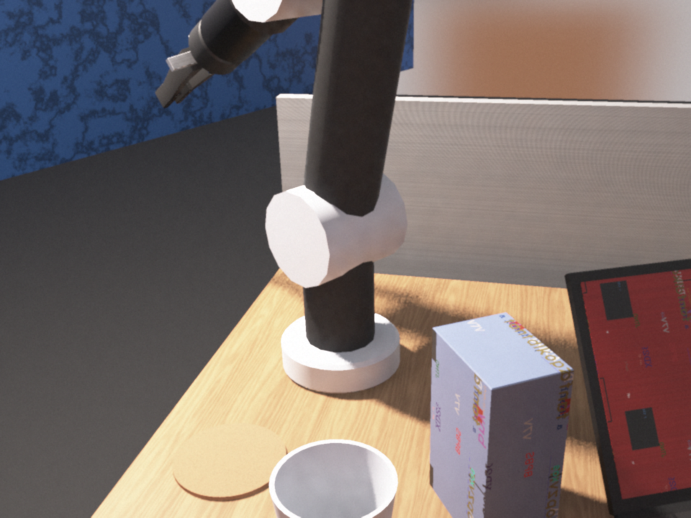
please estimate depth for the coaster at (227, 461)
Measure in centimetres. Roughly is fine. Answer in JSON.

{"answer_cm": 67}

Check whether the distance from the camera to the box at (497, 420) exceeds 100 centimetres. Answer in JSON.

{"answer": false}

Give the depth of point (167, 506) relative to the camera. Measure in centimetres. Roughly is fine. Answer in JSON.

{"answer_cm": 63}

